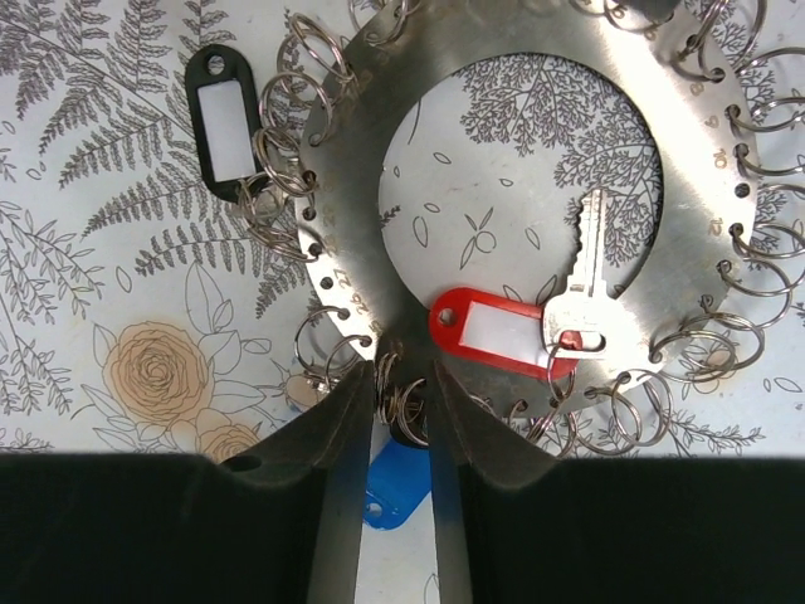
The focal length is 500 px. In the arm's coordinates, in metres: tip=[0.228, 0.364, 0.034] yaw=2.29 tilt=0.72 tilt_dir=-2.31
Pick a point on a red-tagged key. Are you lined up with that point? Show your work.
Red-tagged key: pixel (484, 327)
Spot straight below the gripper: (403, 357)
Gap right in the image ≈ 0.026 m
Gap up in the image ≈ 0.010 m
Image right, in the arm's axes = (cos(yaw), sin(yaw)) = (cos(2.29), sin(2.29)) = (-0.659, 0.752)
Image up, in the arm's axes = (-sin(yaw), cos(yaw)) = (-0.752, -0.659)
Move = gap right × image right + gap up × image up = 0.026 × (-0.659, 0.752) + 0.010 × (-0.752, -0.659) = (-0.025, 0.013) m
New position = tip + move = (0.228, 0.364) + (-0.025, 0.013) = (0.203, 0.377) m
Length of the move = √((-0.025)² + 0.013²) = 0.028 m
Lined up (within 0.02 m)? 0.028 ≥ 0.02, so no
